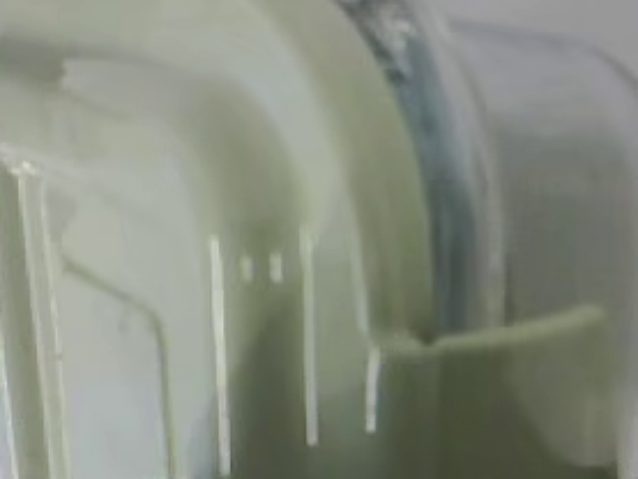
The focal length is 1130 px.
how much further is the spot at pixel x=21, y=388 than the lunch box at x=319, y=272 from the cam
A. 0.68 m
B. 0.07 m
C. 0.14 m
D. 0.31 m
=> B. 0.07 m
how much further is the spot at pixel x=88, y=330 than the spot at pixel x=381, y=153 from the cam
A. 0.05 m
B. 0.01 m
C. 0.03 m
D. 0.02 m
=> A. 0.05 m
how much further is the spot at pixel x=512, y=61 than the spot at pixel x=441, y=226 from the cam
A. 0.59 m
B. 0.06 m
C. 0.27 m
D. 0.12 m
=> B. 0.06 m
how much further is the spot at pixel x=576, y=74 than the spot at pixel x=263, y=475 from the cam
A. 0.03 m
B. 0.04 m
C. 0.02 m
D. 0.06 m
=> B. 0.04 m
